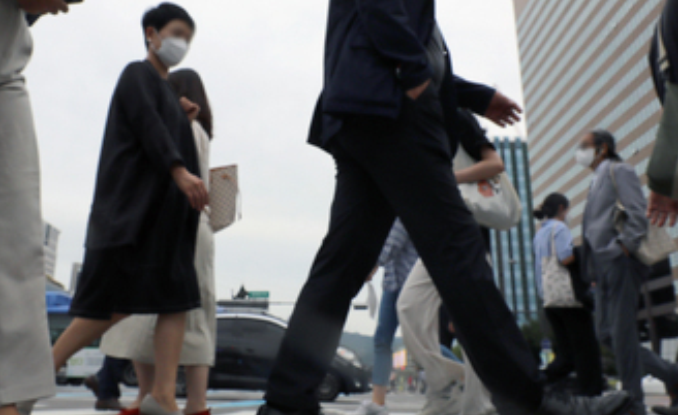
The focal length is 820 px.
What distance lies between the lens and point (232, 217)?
4.90m

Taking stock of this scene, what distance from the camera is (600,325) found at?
6.63 meters

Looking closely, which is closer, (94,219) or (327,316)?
(327,316)

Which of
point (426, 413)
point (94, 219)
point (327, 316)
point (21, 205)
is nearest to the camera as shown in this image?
point (21, 205)

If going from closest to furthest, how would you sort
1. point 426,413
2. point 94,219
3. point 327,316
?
point 327,316 → point 94,219 → point 426,413

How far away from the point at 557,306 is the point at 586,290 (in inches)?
9.9

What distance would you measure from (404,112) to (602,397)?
117 centimetres

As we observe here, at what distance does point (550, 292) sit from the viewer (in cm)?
629

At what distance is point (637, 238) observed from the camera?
5885 millimetres

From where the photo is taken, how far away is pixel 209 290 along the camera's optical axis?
443 cm

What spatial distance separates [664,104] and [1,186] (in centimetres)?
262

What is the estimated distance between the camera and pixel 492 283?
2759 mm

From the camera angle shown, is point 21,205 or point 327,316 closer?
point 21,205

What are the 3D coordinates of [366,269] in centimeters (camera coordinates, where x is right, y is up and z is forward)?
(11, -24, 320)

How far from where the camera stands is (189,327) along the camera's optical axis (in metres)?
4.12

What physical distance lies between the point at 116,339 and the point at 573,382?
4.20 m

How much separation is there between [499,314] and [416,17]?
1.19 metres

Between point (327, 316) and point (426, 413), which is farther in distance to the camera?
point (426, 413)

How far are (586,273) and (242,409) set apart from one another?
3.31 m

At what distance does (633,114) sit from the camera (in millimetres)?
73078

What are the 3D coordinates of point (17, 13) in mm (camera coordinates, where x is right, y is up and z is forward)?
(-900, 543, 2269)

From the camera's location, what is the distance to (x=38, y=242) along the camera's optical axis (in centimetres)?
227

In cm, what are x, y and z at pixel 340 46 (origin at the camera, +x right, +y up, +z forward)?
(0, 61, 309)
